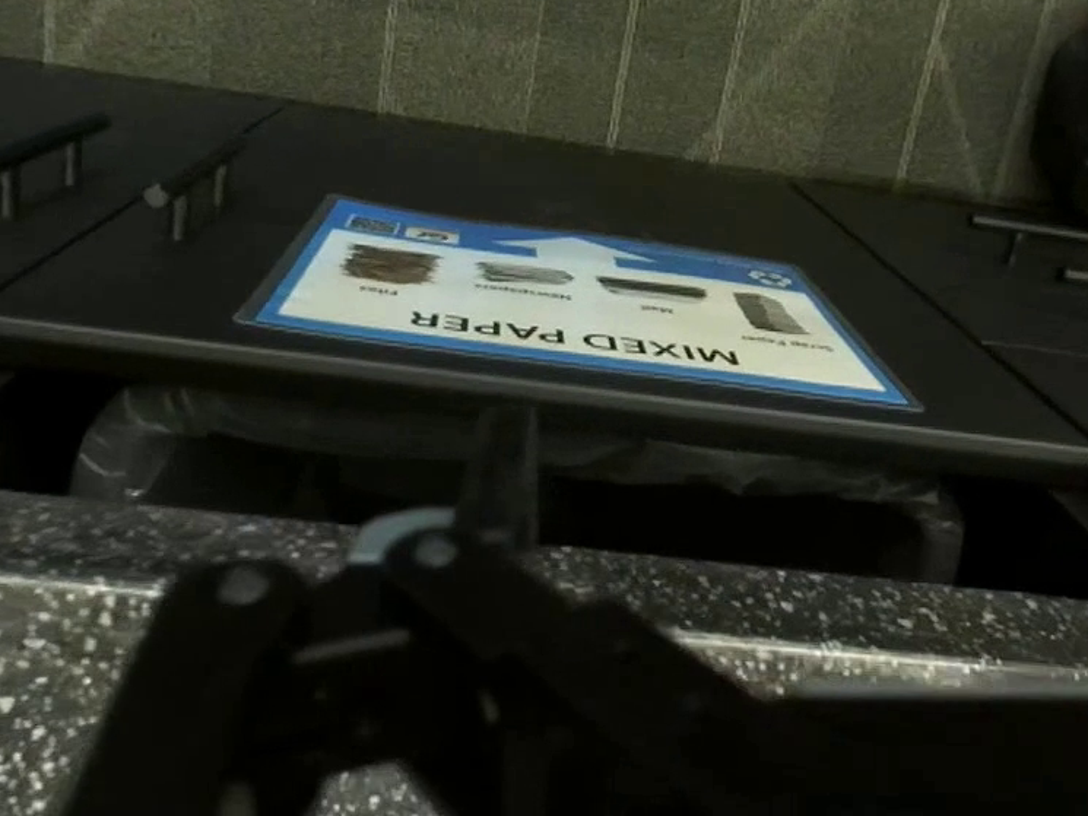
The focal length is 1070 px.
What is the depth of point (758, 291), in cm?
60.3
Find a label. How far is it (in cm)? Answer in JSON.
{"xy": [402, 278], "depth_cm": 51.5}
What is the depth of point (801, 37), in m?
1.056
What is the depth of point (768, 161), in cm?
109.1
